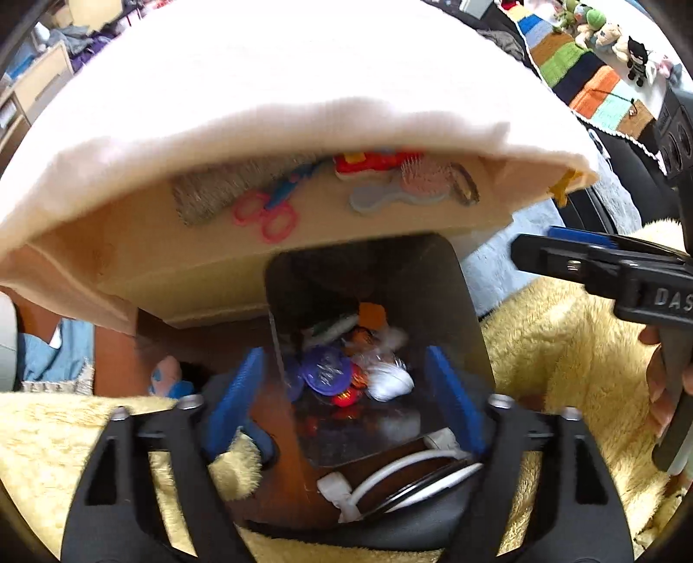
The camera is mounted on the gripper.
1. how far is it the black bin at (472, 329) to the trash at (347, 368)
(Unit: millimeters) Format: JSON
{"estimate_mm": 216}
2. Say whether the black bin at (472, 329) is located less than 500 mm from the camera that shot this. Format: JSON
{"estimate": true}
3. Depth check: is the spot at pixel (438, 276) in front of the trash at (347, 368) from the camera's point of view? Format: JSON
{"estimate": true}
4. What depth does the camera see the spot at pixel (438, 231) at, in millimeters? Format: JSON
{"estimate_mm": 282}
